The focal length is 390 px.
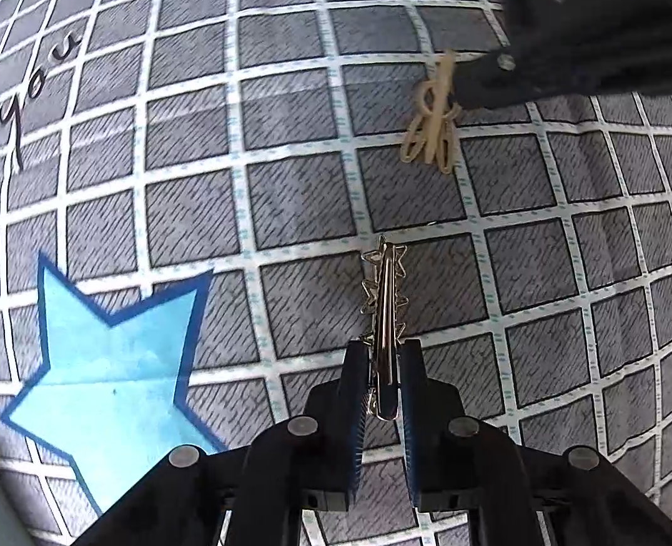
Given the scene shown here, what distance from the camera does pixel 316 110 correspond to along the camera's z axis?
147 millimetres

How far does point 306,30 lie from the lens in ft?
0.494

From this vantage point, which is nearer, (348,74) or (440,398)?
(440,398)

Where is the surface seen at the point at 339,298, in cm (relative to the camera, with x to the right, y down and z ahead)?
(0.1, 0.9, 14.0)

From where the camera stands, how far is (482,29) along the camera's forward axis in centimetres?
15.5

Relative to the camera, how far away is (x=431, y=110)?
143mm

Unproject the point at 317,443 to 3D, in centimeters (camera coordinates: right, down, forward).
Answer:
(-0.5, 3.5, 7.4)

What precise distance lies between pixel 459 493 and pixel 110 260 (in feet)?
0.476

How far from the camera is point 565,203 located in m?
0.147

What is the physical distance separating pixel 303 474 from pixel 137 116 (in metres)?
0.154

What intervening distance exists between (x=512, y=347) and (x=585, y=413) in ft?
0.173

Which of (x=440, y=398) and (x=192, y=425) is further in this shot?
(x=192, y=425)

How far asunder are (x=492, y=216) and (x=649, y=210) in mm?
99

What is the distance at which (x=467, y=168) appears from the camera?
14.6 centimetres

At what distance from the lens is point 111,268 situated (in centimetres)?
13.8

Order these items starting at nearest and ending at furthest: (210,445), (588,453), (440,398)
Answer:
(588,453) → (440,398) → (210,445)

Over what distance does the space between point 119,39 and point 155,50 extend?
0.093 ft

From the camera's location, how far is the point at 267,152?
144mm

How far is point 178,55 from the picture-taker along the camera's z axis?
5.80 inches

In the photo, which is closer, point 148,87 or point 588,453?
point 588,453

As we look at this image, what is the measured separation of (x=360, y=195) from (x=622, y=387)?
15.1 cm

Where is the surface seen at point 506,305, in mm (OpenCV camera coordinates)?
(67, 14, 141)

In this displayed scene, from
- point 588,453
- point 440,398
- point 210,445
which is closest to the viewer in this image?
point 588,453
